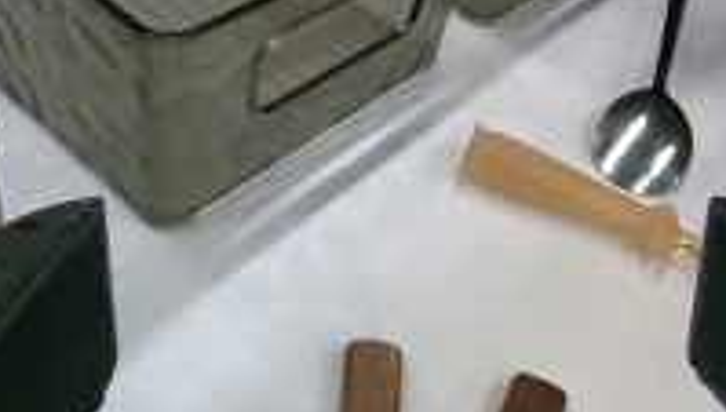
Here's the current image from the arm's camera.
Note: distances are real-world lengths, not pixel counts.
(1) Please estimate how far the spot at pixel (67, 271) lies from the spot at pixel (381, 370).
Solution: 0.149 metres
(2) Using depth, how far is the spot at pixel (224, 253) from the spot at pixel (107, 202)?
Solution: 0.042 metres
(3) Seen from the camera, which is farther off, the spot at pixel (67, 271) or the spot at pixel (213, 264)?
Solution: the spot at pixel (213, 264)
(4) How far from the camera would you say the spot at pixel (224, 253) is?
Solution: 0.250 metres
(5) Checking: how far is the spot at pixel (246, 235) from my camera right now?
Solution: 0.256 metres
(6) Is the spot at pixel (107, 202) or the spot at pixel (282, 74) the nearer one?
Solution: the spot at pixel (107, 202)
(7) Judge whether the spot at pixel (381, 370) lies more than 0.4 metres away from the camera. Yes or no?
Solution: no
